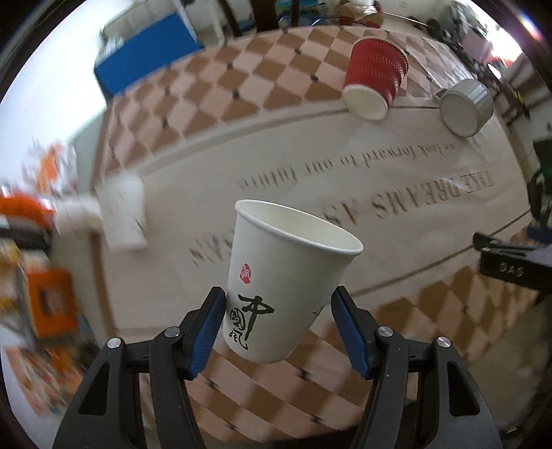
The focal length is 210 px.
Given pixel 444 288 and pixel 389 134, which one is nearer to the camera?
pixel 444 288

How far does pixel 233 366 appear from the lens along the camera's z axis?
0.720 feet

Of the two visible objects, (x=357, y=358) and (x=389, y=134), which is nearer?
(x=357, y=358)

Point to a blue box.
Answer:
(148, 66)

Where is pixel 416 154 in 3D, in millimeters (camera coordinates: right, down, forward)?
(191, -109, 230)

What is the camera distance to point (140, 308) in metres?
0.24

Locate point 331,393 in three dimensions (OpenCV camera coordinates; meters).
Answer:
(0.067, 0.199, 0.204)

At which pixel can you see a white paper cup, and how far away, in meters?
(286, 283), 0.087 meters

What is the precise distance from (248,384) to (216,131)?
0.33 m

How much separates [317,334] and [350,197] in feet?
0.53

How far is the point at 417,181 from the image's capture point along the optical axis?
226 millimetres

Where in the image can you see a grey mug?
(465, 107)

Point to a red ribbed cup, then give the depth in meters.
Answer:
[374, 79], 0.180 meters

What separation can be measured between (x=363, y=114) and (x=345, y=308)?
0.25 meters

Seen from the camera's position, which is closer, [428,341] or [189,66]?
[428,341]

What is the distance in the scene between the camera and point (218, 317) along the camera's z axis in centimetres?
9.9

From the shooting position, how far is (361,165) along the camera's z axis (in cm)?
23.5

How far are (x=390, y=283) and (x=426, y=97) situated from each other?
1.046 ft

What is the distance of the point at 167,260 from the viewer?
0.24m

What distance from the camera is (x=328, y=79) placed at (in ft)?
0.83

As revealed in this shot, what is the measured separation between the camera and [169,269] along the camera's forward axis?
24.1 centimetres
